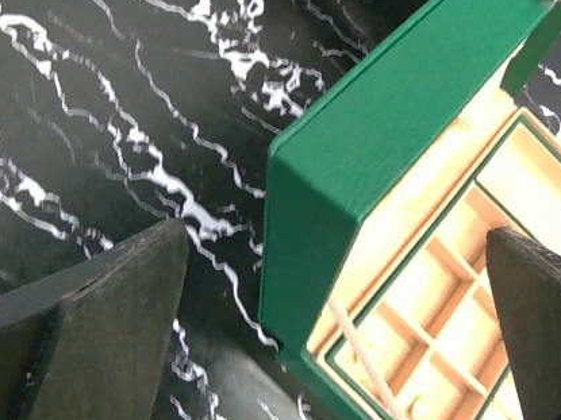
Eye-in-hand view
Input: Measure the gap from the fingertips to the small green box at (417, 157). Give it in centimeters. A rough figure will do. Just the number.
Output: 4
